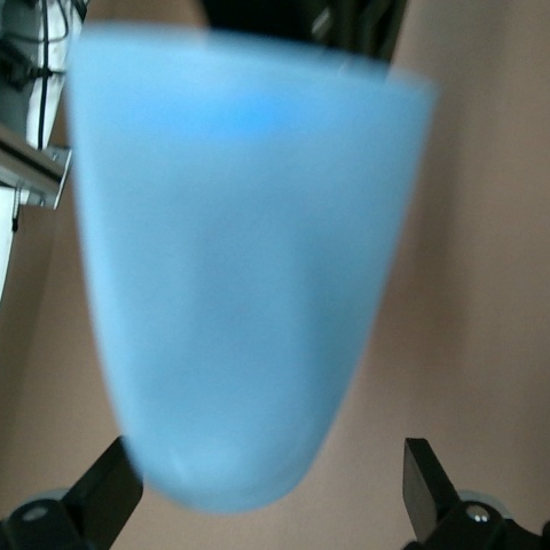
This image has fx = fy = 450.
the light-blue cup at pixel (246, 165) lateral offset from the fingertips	0.7 cm left
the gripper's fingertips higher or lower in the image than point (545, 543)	higher
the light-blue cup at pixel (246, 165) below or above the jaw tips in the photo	above
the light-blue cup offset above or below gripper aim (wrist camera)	10.0 cm up
